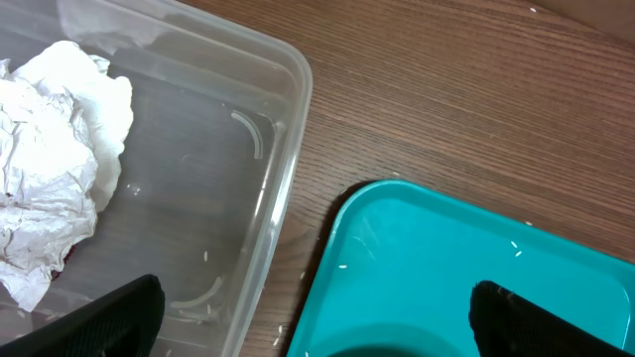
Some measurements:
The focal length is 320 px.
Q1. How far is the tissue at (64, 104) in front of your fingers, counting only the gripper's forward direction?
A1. Looks like 0.109 m.

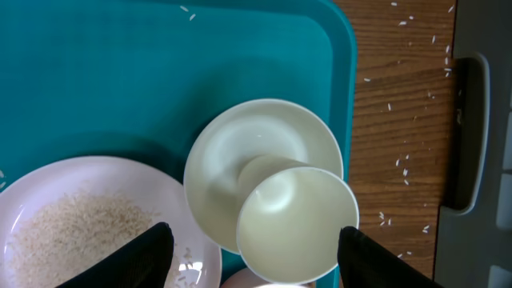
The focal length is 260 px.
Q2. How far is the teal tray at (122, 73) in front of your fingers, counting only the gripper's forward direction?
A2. Looks like 0.139 m.

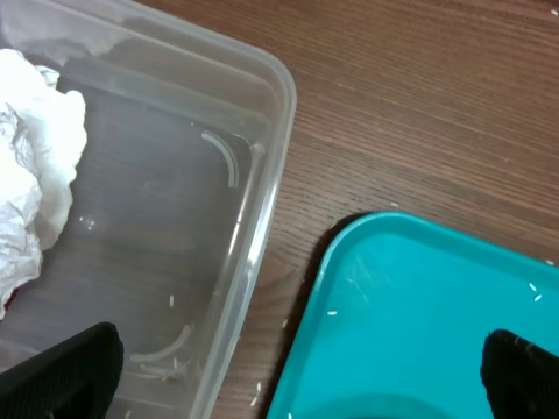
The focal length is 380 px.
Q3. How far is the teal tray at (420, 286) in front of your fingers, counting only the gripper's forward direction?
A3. Looks like 0.141 m.

